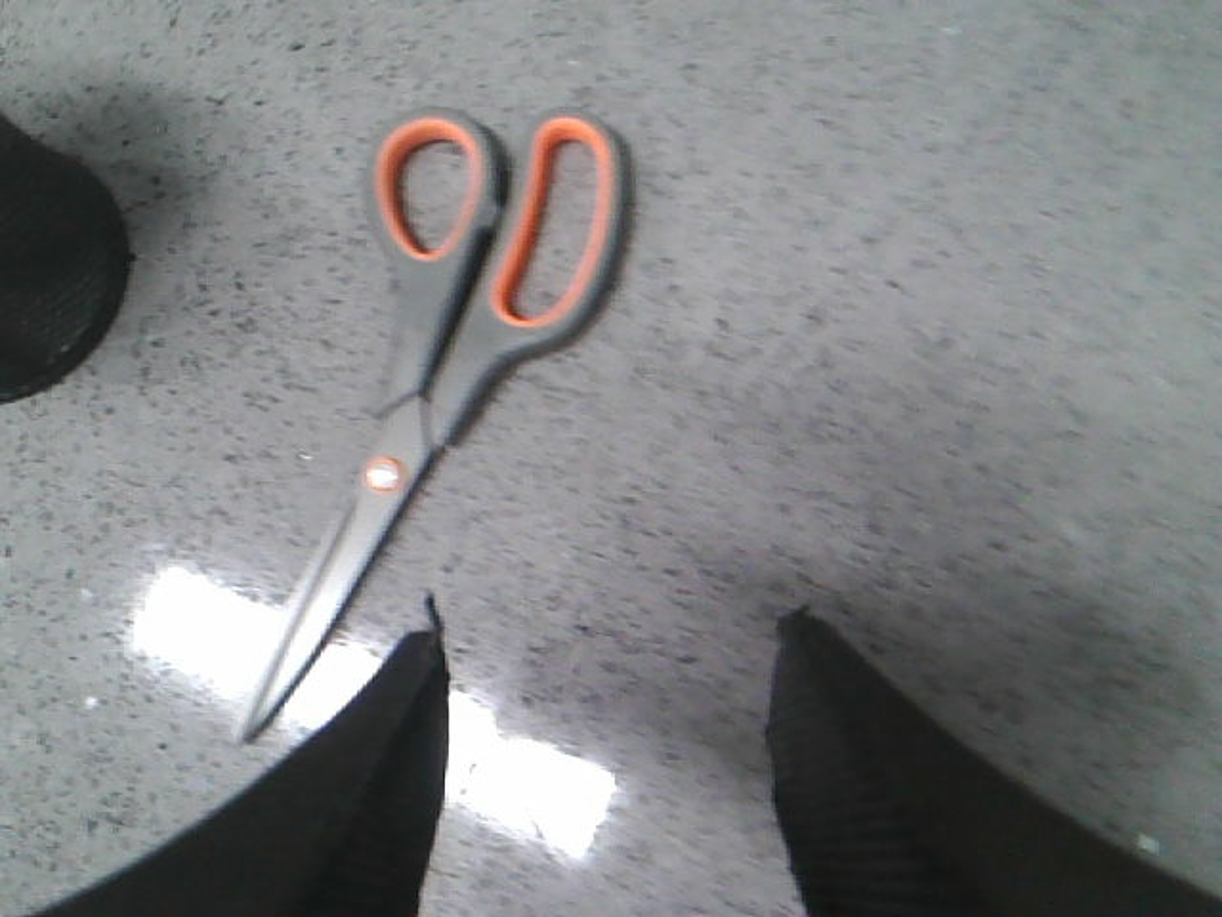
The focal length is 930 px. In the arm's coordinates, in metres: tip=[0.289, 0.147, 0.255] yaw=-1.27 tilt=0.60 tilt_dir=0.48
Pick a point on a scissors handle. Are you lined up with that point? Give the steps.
Scissors handle: at (493, 335)
Going straight down, the gripper lands at: (683, 672)
Gap right in the image ≈ -0.048 m
Gap up in the image ≈ 0.094 m
Image right, in the arm's axes = (cos(yaw), sin(yaw)) = (cos(-1.27), sin(-1.27)) = (0.296, -0.955)
Image up, in the arm's axes = (-sin(yaw), cos(yaw)) = (0.955, 0.296)
Move = gap right × image right + gap up × image up = -0.048 × (0.296, -0.955) + 0.094 × (0.955, 0.296) = (0.076, 0.074) m
Target = tip + move = (0.289, 0.147) + (0.076, 0.074) = (0.365, 0.221) m
Length of the move = √(0.076² + 0.074²) = 0.106 m
Lined up (within 0.02 m)? 0.106 ≥ 0.02, so no
